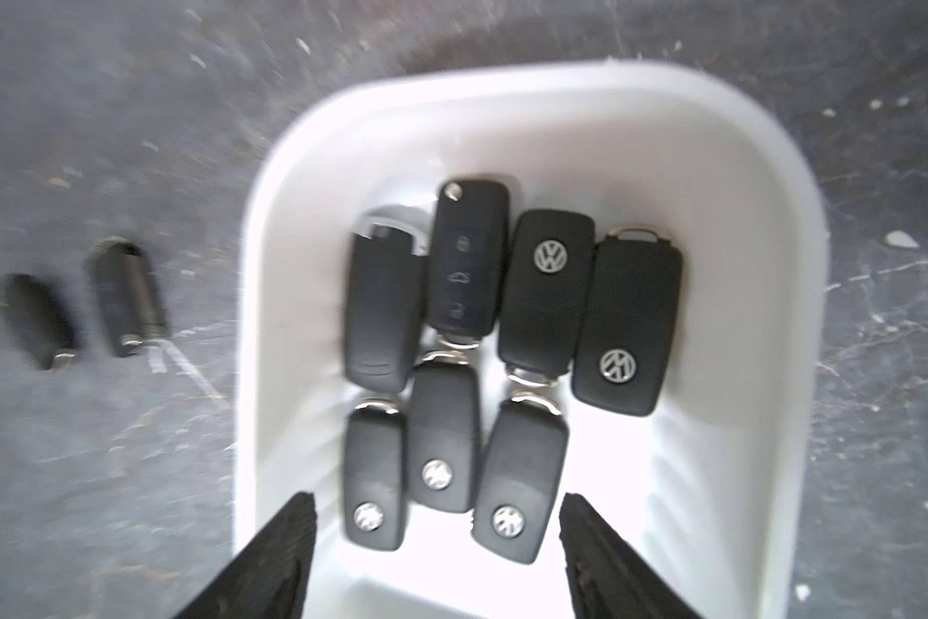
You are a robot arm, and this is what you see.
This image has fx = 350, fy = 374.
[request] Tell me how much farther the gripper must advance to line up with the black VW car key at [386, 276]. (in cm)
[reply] 8.5 cm
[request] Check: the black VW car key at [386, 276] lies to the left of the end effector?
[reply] yes
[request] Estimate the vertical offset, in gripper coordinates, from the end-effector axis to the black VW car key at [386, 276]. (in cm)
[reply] up by 3.0 cm
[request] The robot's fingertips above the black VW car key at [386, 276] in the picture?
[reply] no
